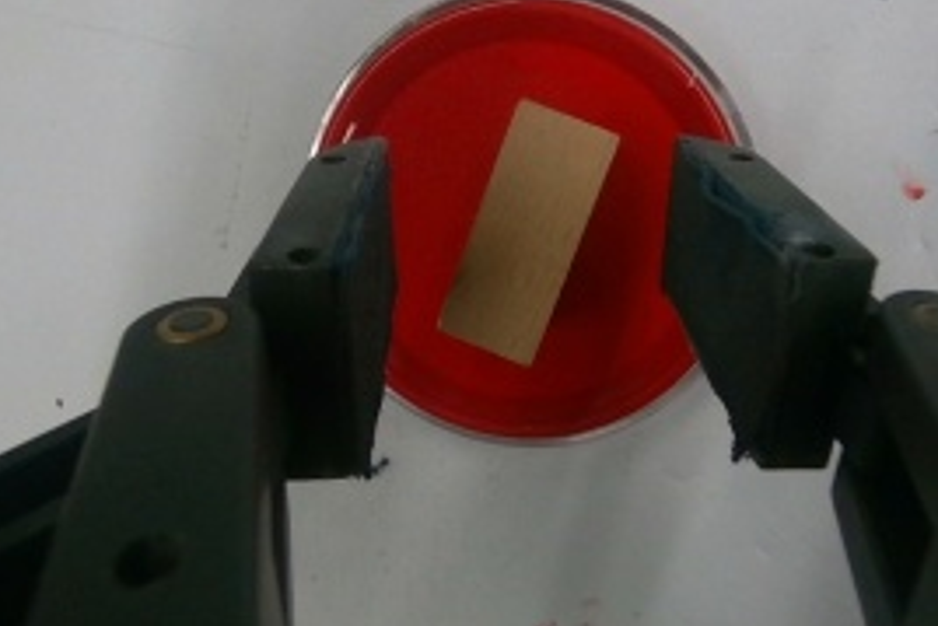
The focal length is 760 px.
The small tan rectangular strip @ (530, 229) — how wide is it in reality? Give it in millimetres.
~15 millimetres.
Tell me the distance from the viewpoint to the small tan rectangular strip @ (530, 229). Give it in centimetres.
~10.7 centimetres.
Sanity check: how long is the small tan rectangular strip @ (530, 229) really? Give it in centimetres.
~3.5 centimetres.
